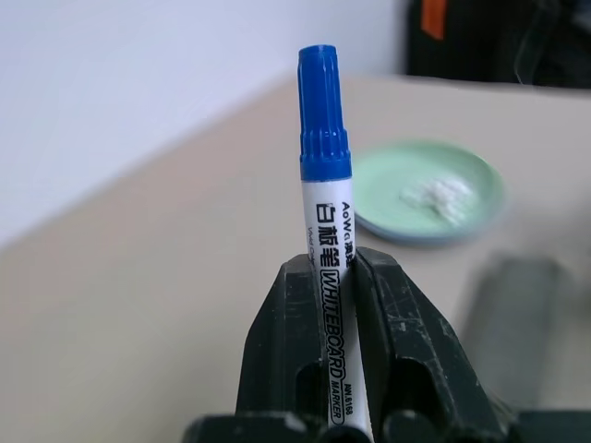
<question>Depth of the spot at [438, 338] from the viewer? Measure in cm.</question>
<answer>6.3 cm</answer>
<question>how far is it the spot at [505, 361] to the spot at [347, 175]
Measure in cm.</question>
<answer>26.7 cm</answer>
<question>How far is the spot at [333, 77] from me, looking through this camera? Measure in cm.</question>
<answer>8.6 cm</answer>
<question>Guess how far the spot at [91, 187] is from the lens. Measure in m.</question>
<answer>0.575 m</answer>
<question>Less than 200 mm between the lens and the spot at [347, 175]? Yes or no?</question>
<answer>Yes</answer>
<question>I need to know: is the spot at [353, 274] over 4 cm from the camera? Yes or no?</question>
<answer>Yes</answer>
